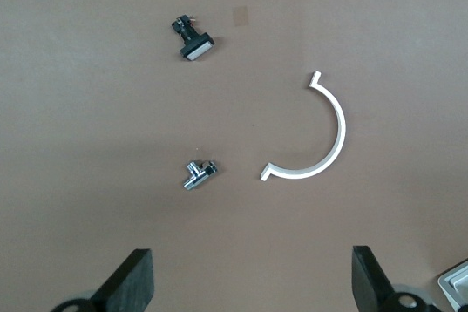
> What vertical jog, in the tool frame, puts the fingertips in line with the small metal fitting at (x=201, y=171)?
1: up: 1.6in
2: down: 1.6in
2
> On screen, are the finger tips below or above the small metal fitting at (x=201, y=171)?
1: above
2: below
2
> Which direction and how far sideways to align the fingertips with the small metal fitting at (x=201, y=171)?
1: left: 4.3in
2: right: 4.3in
1
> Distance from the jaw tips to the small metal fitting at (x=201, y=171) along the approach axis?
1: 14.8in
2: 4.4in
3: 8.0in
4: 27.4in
1
